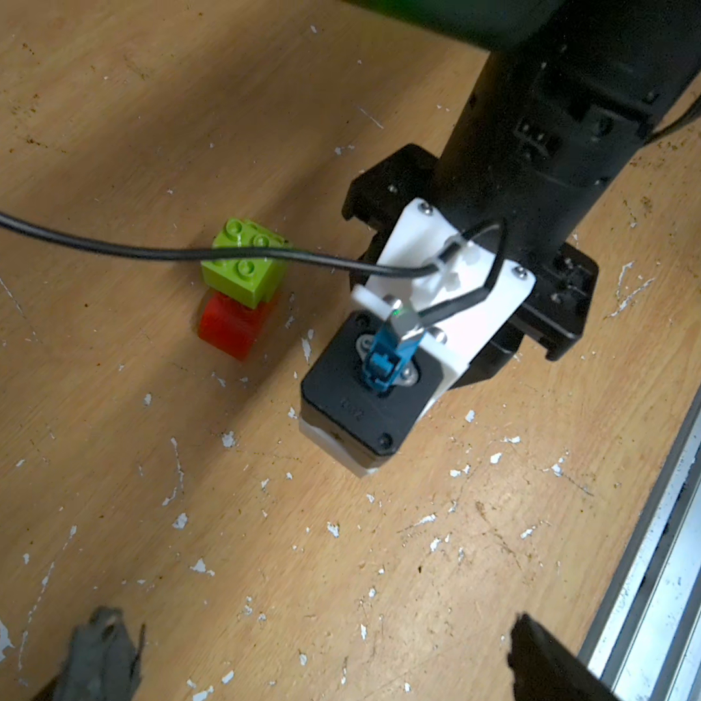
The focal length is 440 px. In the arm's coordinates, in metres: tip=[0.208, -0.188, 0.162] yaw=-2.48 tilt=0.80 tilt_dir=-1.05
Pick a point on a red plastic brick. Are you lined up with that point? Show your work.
Red plastic brick: at (231, 323)
Where the gripper would land, going straight down: (274, 587)
Gap right in the image ~ -0.030 m
Gap up in the image ~ 0.137 m
Image right, in the arm's axes = (cos(yaw), sin(yaw)) = (cos(-2.48), sin(-2.48)) = (-0.789, -0.614)
Image up, in the arm's axes = (-sin(yaw), cos(yaw)) = (0.614, -0.789)
Move = gap right * image right + gap up * image up = -0.030 * (-0.789, -0.614) + 0.137 * (0.614, -0.789) = (0.108, -0.090) m
Goal = tip + move = (0.208, -0.188) + (0.108, -0.090) = (0.316, -0.278) m
Length of the move = sqrt(0.108**2 + (-0.090)**2) = 0.141 m
Lined up (within 0.02 m)? 0.141 >= 0.02, so no
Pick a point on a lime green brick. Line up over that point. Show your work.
Lime green brick: at (248, 278)
Where the gripper would land, going straight down: (274, 587)
Gap right in the image ~ -0.020 m
Gap up in the image ~ 0.142 m
Image right, in the arm's axes = (cos(yaw), sin(yaw)) = (cos(-2.48), sin(-2.48)) = (-0.789, -0.614)
Image up, in the arm's axes = (-sin(yaw), cos(yaw)) = (0.614, -0.789)
Move = gap right * image right + gap up * image up = -0.020 * (-0.789, -0.614) + 0.142 * (0.614, -0.789) = (0.103, -0.100) m
Goal = tip + move = (0.208, -0.188) + (0.103, -0.100) = (0.311, -0.288) m
Length of the move = sqrt(0.103**2 + (-0.100)**2) = 0.144 m
Lined up before the move (within 0.02 m)? 0.144 >= 0.02, so no
